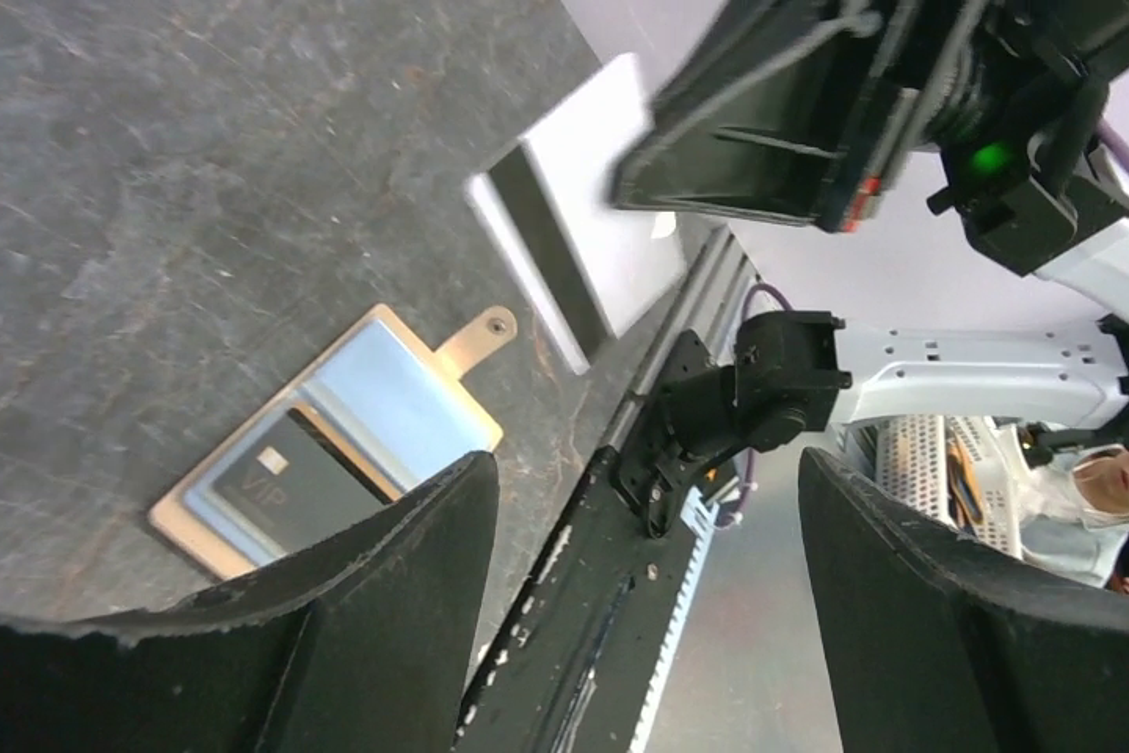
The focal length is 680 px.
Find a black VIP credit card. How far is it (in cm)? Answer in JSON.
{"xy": [294, 485], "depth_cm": 29.7}
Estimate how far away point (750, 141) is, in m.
0.204
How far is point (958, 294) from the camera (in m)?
0.741
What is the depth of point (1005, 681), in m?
0.061
